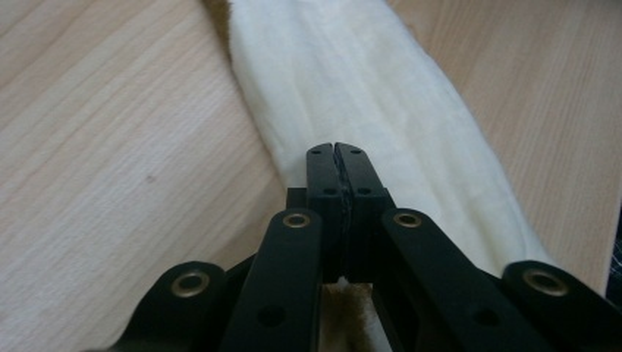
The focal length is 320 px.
Would you say the cloth @ column 380, row 94 sits under 6 centimeters away from the camera?
no

Looking at this photo, what's the depth of the surface at column 414, row 50? Round it.
14 centimeters

How far away does the surface at column 244, row 71 sit from the point where this was shot? Round it.
12 centimeters

Which one is more in the foreground, the surface at column 399, row 214 or the surface at column 464, row 210?
the surface at column 399, row 214

Estimate how far the surface at column 348, row 253 lies from the cloth @ column 380, row 94 in the physical scene. Round it.
7 centimeters

Depth-wise, which is further back, the surface at column 348, row 253 or the surface at column 514, row 170?
the surface at column 514, row 170

Measure the straight-line distance from the surface at column 399, row 214 to the surface at column 414, row 50. Round it.
10 centimeters

I need to know: is the surface at column 335, row 74 over 9 centimeters from the camera?
yes

